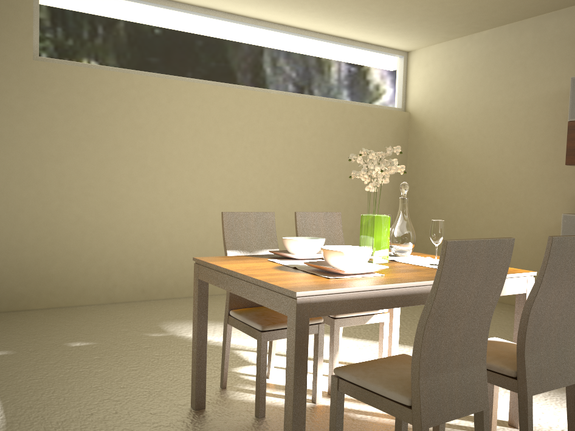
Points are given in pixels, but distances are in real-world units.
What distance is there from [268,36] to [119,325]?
11.5 feet

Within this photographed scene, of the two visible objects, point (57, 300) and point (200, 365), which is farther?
point (57, 300)

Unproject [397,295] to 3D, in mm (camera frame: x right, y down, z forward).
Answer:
(448, 329, 2199)

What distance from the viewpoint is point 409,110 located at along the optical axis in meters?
7.03

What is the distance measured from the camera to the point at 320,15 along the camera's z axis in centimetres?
570

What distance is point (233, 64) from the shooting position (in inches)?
229

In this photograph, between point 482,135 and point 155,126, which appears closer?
point 155,126

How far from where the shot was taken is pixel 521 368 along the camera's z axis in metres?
2.09

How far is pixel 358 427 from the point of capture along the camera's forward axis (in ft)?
8.67

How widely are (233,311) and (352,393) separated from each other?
3.71 ft

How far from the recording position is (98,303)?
16.7 ft

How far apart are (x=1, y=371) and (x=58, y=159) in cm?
219

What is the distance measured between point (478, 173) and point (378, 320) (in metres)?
3.52

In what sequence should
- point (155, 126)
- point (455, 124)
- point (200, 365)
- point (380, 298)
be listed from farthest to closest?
point (455, 124), point (155, 126), point (200, 365), point (380, 298)

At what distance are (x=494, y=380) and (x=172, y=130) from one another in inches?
160

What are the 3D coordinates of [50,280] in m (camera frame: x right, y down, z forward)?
(-2.15, 0.59, 4.87)

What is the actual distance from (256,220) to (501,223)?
365 cm

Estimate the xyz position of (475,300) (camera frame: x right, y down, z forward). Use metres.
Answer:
(0.64, 0.29, 1.83)

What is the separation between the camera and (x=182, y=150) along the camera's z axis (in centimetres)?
545

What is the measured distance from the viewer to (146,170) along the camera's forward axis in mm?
5266

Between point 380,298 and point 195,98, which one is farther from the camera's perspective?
point 195,98

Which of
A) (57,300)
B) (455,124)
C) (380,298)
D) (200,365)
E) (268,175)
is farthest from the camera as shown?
(455,124)

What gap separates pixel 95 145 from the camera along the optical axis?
16.4 ft
